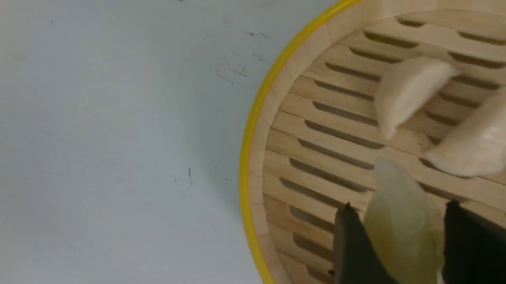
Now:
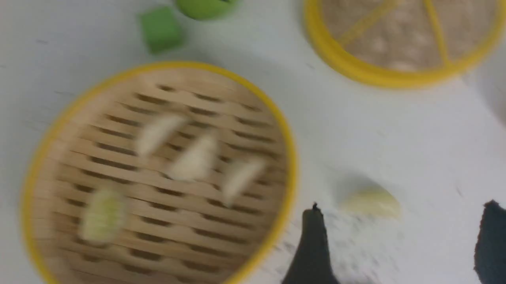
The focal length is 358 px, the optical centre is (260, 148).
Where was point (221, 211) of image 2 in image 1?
out of view
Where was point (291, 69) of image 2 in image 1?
out of view
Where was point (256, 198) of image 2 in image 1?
out of view
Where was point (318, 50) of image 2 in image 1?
out of view
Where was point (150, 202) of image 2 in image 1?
hidden
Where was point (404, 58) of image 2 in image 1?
out of view
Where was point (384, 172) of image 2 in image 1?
out of view
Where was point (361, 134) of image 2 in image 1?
out of view
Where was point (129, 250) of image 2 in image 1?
hidden
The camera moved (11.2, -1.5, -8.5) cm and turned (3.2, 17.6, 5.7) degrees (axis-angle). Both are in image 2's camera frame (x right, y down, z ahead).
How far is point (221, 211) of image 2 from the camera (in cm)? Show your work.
Same point in image 1: out of view, so can't triangulate
Depth ~ 31.6 cm
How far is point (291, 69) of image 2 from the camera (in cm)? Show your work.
Same point in image 1: out of view, so can't triangulate
Depth ~ 38.3 cm
